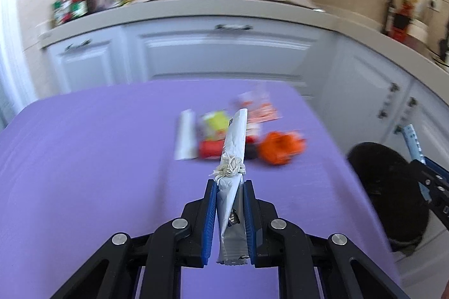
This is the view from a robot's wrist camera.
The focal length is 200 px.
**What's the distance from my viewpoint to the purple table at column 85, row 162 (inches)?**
Roughly 8.8 in.

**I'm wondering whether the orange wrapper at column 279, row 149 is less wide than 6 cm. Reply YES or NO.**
YES

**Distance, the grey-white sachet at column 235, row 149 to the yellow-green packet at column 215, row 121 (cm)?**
About 12.4 cm apart.

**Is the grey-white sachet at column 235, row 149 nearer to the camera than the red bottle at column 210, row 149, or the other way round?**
The grey-white sachet, it seems.

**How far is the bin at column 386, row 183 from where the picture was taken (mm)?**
It's about 404 mm away.

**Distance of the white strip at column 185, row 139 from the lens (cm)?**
Roughly 26.4 cm.

